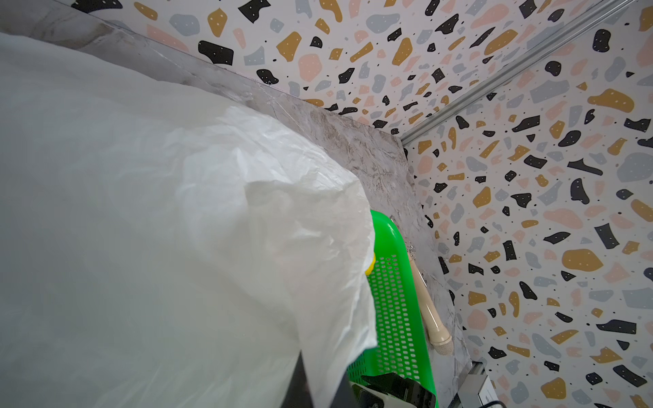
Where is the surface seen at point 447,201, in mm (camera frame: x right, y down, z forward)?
(424, -43, 772)

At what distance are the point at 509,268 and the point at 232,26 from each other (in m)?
0.87

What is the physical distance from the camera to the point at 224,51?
40.0cm

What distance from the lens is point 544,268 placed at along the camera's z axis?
616 mm

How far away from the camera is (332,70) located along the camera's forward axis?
1.635 ft

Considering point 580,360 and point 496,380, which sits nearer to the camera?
point 580,360

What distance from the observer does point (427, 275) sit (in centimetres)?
64.4

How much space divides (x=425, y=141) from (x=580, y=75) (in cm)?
37.3

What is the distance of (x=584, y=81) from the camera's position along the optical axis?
550mm

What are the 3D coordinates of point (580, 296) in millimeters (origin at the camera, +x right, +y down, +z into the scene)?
(649, 191, 572)

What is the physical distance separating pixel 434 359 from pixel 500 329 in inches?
11.75

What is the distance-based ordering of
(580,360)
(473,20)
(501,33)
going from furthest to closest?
1. (580,360)
2. (501,33)
3. (473,20)

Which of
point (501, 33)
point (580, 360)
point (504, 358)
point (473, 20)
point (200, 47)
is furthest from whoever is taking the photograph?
point (504, 358)

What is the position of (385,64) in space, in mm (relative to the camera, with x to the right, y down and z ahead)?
(143, -319, 519)

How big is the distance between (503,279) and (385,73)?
64.1 cm

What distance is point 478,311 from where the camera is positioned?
72.2cm

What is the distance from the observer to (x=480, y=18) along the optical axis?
46.8 centimetres

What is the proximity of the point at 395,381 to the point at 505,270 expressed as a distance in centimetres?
56.9

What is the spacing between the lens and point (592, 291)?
22.03 inches

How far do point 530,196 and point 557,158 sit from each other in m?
0.10

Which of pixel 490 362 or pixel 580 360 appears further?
pixel 490 362

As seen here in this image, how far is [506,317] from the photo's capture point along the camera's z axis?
674 millimetres
